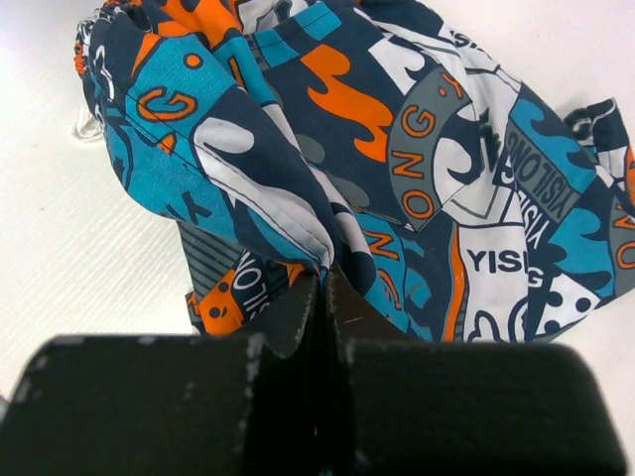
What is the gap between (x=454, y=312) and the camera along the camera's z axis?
251 mm

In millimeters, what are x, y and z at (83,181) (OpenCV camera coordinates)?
(-171, -32, 268)

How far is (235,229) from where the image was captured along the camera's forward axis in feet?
0.459

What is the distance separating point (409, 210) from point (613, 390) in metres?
0.198

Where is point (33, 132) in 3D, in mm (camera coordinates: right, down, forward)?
(-208, -67, 270)

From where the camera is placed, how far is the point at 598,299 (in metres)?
0.278

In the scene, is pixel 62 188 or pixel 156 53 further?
pixel 62 188

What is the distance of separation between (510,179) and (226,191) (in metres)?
0.219

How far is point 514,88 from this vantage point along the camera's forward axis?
0.950ft

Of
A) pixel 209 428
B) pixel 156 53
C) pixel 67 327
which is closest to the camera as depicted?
pixel 209 428

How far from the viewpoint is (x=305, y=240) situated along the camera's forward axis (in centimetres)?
13.6

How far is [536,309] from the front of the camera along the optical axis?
27.3 cm

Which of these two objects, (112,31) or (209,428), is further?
(112,31)

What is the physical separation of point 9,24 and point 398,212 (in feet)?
1.020

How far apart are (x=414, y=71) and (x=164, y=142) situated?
0.639ft

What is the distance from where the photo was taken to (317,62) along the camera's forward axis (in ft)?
0.849

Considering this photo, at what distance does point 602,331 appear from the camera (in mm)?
278

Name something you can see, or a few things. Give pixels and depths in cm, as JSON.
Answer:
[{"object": "printed shorts", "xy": [397, 149], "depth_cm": 26.1}]
